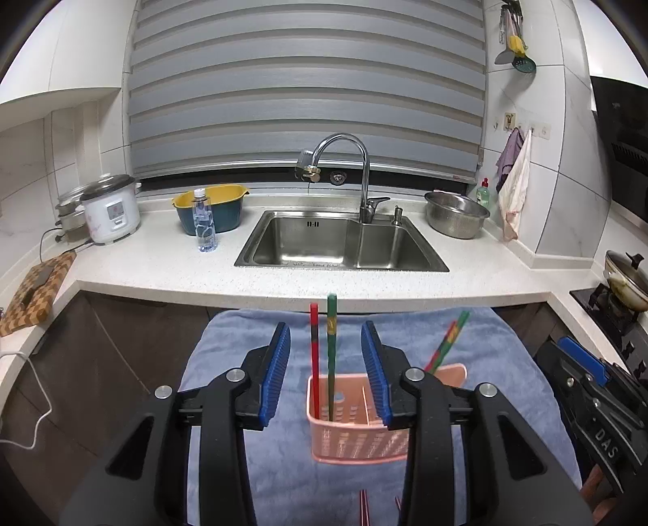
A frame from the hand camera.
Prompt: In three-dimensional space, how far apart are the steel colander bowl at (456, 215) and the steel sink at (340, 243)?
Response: approx. 0.461 meters

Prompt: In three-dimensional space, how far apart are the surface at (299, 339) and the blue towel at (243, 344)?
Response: approx. 0.113 meters

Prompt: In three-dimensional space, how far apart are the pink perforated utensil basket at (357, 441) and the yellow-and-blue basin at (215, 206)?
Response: approx. 0.702 meters

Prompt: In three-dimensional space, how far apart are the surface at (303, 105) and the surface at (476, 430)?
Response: approx. 1.043 meters

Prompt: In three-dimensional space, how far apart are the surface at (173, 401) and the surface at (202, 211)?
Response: approx. 0.654 meters

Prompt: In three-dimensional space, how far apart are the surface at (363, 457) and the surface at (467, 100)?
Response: approx. 1.276 meters

